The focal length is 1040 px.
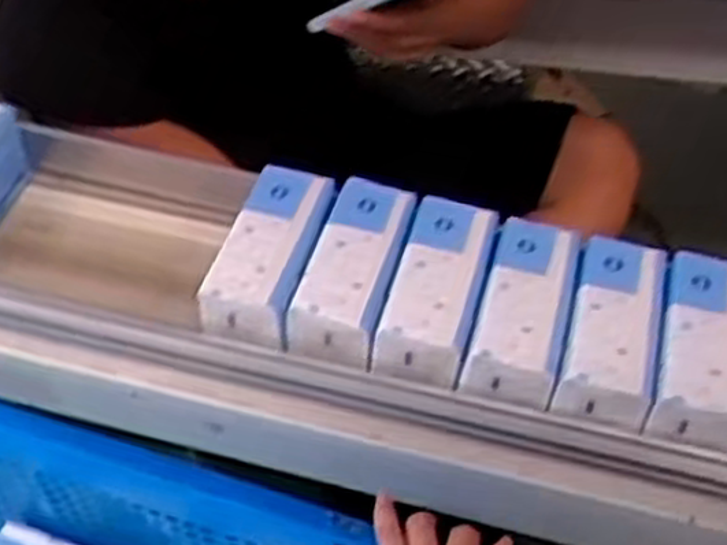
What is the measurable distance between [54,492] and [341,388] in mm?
266

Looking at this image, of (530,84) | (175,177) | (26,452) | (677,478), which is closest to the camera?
(677,478)

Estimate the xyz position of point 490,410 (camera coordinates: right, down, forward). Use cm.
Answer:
(9.2, 10.0, 75.0)

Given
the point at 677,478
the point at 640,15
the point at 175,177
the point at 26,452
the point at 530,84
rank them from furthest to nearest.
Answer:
the point at 530,84
the point at 640,15
the point at 175,177
the point at 26,452
the point at 677,478

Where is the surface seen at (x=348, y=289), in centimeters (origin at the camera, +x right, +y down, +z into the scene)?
(-1.1, 1.3, 76.4)

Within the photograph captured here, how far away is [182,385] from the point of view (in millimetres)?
815

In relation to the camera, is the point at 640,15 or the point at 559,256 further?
the point at 640,15

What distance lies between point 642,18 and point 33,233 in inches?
33.07

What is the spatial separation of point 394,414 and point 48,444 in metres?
0.27

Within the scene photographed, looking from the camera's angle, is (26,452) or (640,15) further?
(640,15)

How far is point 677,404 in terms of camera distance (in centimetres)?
71.0

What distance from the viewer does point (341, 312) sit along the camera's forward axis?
0.75m

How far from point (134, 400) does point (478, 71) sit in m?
1.20

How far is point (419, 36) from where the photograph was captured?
88.2 cm

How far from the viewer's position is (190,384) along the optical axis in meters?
0.81

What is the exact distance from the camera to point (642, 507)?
766mm

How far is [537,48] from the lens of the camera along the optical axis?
1468 millimetres

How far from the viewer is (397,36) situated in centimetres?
86.5

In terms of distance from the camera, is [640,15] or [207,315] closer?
[207,315]

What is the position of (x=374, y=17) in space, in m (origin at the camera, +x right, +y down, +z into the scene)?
(0.009, -0.205, 0.833)

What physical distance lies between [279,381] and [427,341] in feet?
0.40

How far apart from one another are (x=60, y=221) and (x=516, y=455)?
0.46m

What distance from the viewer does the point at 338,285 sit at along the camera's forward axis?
765mm
